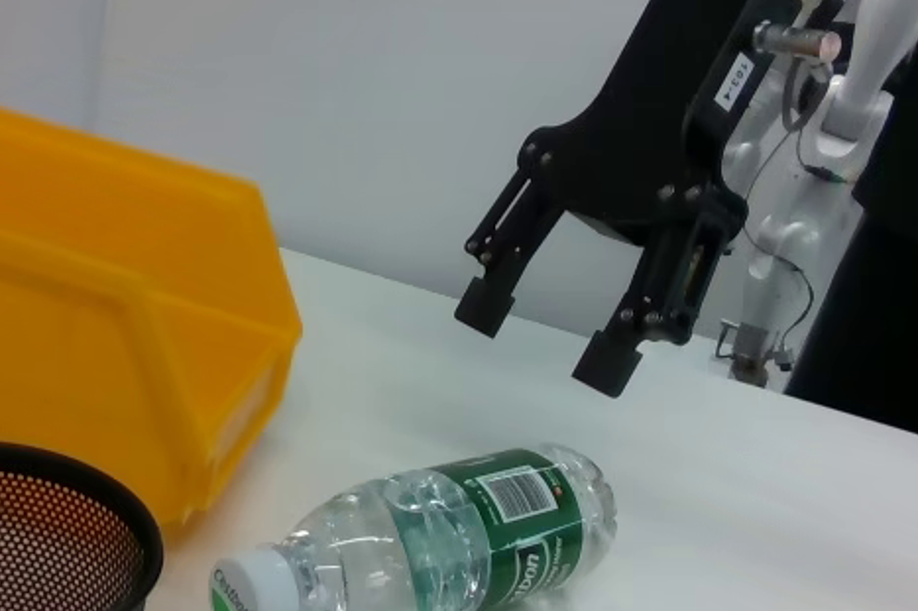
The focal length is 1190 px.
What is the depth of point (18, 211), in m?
0.53
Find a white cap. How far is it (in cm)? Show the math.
Location: (254, 596)
Endpoints: (213, 608), (297, 587)
Size in the image = √((297 - 213)² + (608 - 587)²) = 87 px
Actual size ≈ 3.0 cm
Depth = focal length · actual size / size in the image = 1190 · 3.0 / 87 = 41.0 cm
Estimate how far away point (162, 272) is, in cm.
52.9
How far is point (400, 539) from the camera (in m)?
0.42
